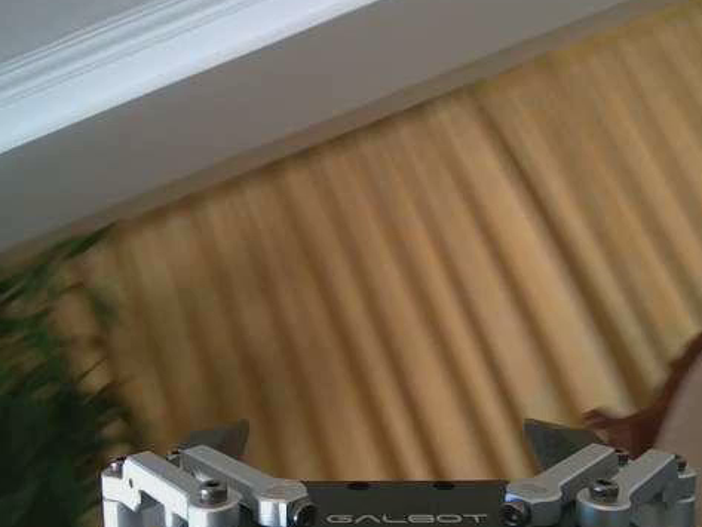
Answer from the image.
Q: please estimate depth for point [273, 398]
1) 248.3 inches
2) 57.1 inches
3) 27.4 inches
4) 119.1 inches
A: 2) 57.1 inches
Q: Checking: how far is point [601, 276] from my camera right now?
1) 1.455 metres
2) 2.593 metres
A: 1) 1.455 metres
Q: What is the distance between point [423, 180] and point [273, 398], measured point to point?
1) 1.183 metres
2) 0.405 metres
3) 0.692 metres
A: 3) 0.692 metres
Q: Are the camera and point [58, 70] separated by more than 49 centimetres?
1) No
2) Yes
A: 2) Yes
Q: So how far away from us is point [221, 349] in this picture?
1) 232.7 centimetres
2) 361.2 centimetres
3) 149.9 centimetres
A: 3) 149.9 centimetres
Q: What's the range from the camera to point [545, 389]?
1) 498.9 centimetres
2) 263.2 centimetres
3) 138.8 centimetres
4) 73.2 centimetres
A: 3) 138.8 centimetres
